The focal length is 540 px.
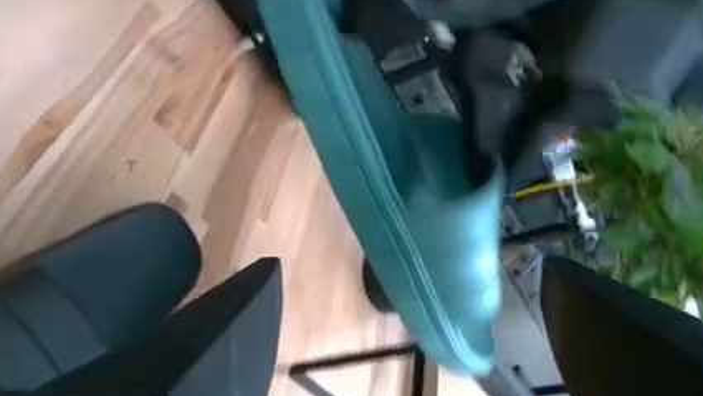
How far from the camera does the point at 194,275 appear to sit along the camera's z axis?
1.258ft

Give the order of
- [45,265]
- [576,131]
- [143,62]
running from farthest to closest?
1. [143,62]
2. [45,265]
3. [576,131]

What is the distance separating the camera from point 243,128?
20.82 inches

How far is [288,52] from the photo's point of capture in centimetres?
22.6

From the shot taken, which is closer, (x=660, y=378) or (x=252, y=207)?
(x=660, y=378)

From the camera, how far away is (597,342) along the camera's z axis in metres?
0.084

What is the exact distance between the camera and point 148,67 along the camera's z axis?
44.1 cm

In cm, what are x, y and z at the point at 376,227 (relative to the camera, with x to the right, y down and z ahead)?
(1.2, 1.4, 25.9)

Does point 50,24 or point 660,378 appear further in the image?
point 50,24

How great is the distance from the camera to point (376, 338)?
632mm

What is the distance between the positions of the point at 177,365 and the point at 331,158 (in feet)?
0.598

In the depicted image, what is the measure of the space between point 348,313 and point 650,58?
450 millimetres

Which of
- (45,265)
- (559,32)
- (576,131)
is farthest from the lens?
(45,265)

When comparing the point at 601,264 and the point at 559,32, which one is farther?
the point at 601,264

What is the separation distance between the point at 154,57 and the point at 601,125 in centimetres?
35.5

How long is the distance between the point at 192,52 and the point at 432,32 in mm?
323

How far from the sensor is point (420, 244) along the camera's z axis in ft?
0.870

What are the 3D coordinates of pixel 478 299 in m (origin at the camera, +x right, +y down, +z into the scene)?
(0.068, 0.053, 0.284)

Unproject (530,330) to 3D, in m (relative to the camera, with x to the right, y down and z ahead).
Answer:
(1.453, 1.071, 4.339)

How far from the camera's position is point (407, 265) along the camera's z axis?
26.8cm

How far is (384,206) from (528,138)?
79 mm

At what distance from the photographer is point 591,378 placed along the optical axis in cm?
8.7

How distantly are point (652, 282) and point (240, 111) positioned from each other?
41.8cm
